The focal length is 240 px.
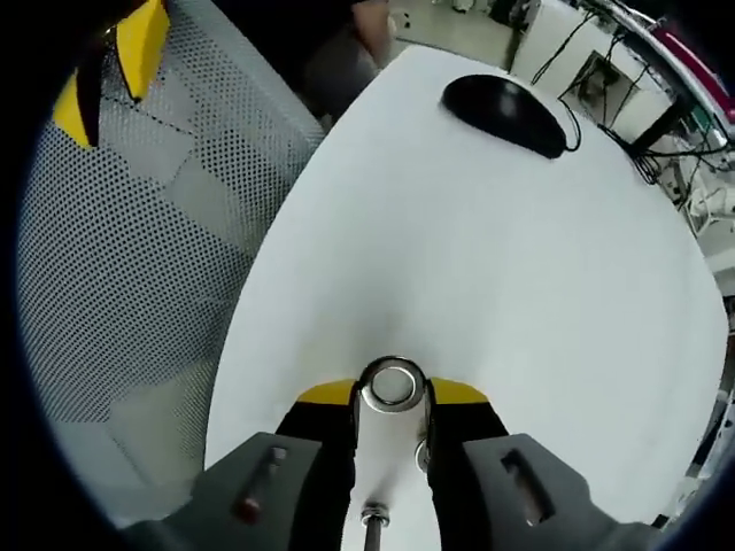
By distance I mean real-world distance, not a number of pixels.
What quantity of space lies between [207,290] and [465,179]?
0.203 m

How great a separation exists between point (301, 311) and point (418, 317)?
0.068m

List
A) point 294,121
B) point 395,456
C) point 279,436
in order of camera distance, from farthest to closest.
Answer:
point 294,121 > point 395,456 > point 279,436

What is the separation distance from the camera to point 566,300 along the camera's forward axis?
130 millimetres

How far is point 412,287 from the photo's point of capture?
13.7 centimetres

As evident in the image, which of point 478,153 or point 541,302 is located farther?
point 478,153

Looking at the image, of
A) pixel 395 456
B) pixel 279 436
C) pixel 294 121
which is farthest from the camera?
pixel 294 121

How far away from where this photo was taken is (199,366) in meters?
0.153

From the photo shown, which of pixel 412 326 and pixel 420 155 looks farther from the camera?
pixel 420 155

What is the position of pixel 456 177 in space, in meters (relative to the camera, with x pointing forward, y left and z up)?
(0.149, -0.052, 0.067)

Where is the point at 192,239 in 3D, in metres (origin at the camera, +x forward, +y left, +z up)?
(0.126, 0.126, 0.025)

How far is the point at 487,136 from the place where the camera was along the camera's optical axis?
0.156 metres

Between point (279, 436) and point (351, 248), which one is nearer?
point (279, 436)

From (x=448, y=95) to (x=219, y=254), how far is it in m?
0.217

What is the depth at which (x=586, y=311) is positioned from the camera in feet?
0.418

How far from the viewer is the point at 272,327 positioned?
5.36 inches

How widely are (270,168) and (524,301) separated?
0.198 metres

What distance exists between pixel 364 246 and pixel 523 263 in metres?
0.101

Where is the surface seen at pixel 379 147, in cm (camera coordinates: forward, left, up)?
(15.6, 0.0, 9.1)

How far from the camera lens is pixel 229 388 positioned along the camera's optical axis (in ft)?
0.426

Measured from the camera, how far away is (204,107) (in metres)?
0.090

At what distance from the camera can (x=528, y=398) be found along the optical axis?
0.120m

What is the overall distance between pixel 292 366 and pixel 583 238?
228 millimetres
